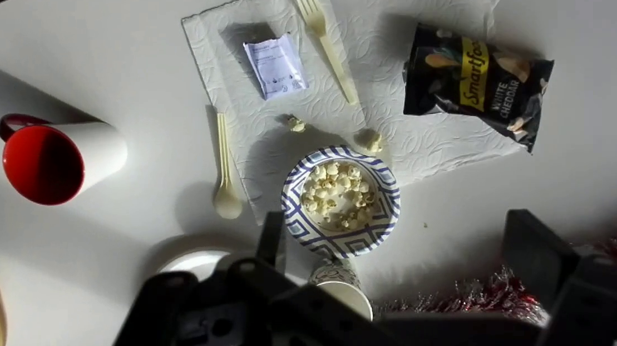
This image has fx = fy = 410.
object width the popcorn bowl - 148 mm.
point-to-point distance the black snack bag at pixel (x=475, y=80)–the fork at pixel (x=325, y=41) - 184 mm.
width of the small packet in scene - 58 mm.
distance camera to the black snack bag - 447 mm.
